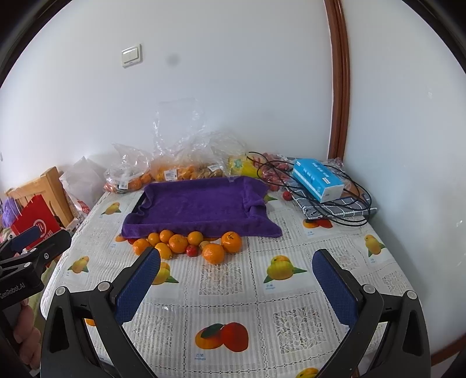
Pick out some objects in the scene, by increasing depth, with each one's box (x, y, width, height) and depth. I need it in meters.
orange tangerine: [202, 243, 23, 21], 0.317 m
orange tangerine: [155, 242, 17, 18], 0.333 m
orange tangerine: [133, 238, 18, 18], 0.339 m
orange tangerine: [221, 231, 21, 22], 0.342 m
orange tangerine: [168, 234, 20, 20], 0.345 m
orange tangerine: [147, 232, 14, 15], 0.360 m
orange tangerine: [188, 231, 16, 15], 0.362 m
orange tangerine: [159, 230, 15, 13], 0.363 m
blue tissue box: [292, 159, 52, 44], 0.425 m
clear plastic fruit bag: [150, 99, 96, 83], 0.441 m
black cable: [247, 151, 125, 76], 0.471 m
purple towel: [121, 176, 161, 62], 0.480 m
clear plastic fruit bag: [104, 143, 48, 50], 0.508 m

